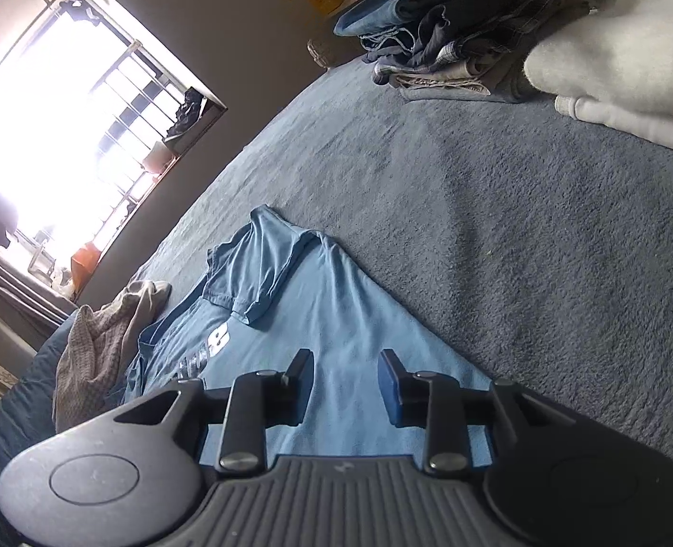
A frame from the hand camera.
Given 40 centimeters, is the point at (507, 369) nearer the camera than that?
yes

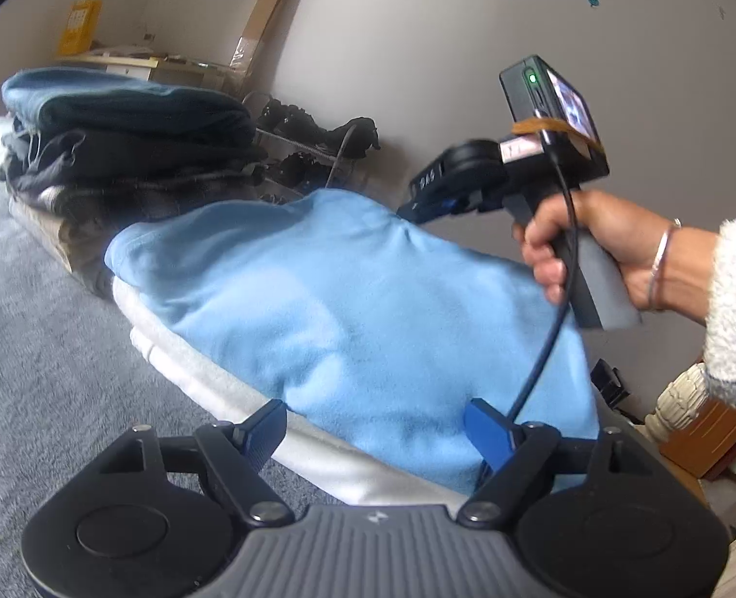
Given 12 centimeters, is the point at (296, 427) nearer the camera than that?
no

